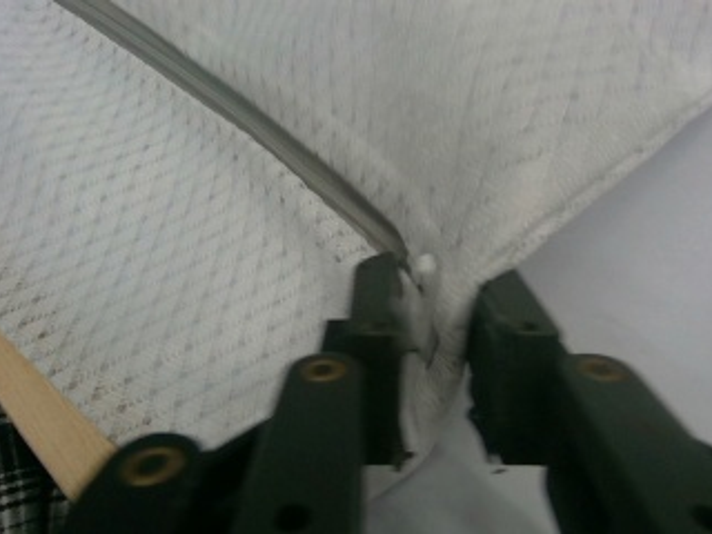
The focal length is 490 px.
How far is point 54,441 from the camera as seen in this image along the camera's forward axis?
14.4 cm

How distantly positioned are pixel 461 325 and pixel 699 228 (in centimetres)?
9.1

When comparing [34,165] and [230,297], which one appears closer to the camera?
[230,297]

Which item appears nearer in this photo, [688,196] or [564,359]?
[564,359]

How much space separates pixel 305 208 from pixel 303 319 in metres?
0.034

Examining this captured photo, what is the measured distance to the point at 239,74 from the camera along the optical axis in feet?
0.547

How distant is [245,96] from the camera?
165 mm

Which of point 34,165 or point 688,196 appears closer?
point 688,196

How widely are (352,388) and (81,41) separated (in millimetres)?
186

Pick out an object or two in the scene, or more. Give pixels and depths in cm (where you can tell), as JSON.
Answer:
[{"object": "zipper", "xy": [254, 116], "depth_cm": 16.2}, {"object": "fabric", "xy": [441, 323]}]

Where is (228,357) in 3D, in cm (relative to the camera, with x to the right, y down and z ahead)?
(-3.2, 2.3, 12.6)

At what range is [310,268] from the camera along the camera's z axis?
0.132 meters

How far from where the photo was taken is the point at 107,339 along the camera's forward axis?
13.6cm

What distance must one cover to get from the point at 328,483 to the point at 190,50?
16.9 centimetres

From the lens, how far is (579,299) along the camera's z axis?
130mm

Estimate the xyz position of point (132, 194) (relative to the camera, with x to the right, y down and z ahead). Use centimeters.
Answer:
(-7.0, -2.3, 15.7)

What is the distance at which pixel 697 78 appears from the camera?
0.126m

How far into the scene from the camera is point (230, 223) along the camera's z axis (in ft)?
0.479
